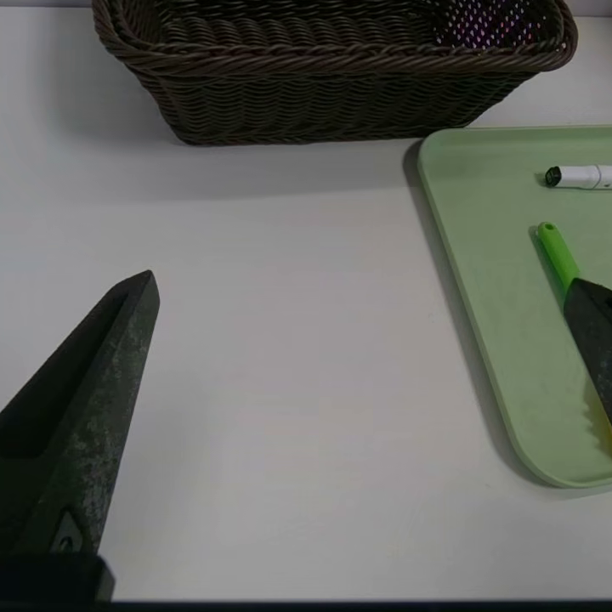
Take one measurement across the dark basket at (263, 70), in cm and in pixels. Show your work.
Actual size ≈ 24.5 cm
Opposite edges: (133, 72), (538, 72)
Size in the image = 538 - 133 = 405 px
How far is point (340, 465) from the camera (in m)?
0.294
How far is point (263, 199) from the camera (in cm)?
37.7
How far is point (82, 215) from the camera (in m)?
0.352
